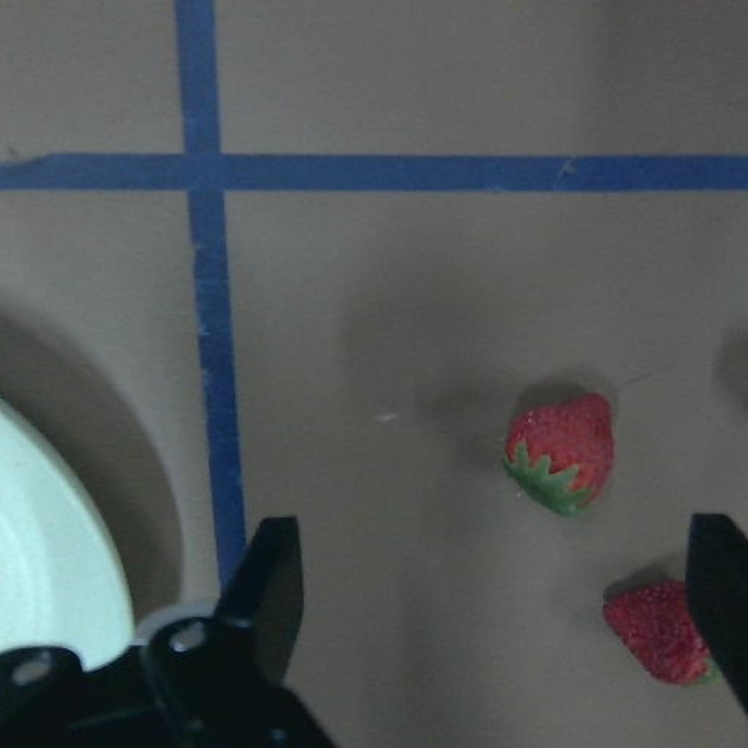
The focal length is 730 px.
The end effector points straight at the plate at (25, 561) after shifting 140 mm to the left and 33 mm down.
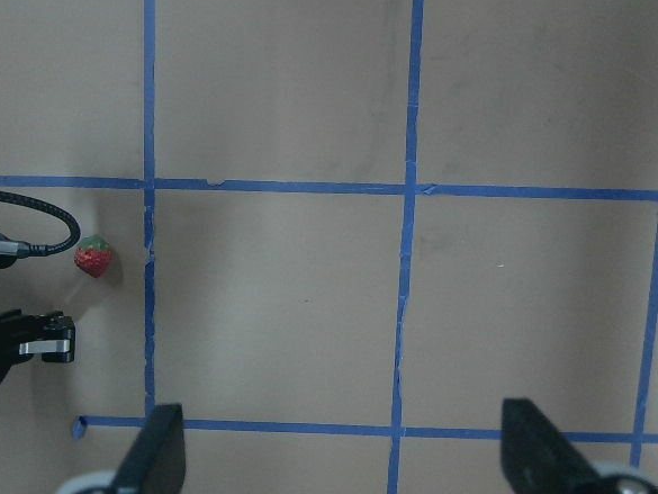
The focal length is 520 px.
The end effector points straight at the strawberry at (93, 252) after shifting 200 mm to the left and 2 mm up.
